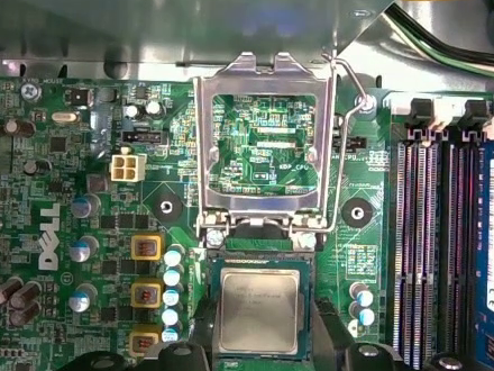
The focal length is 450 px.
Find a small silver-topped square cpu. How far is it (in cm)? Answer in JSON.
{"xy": [261, 298], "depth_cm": 16.9}
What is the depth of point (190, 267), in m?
0.17
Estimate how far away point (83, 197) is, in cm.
17.2
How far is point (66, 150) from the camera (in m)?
0.18
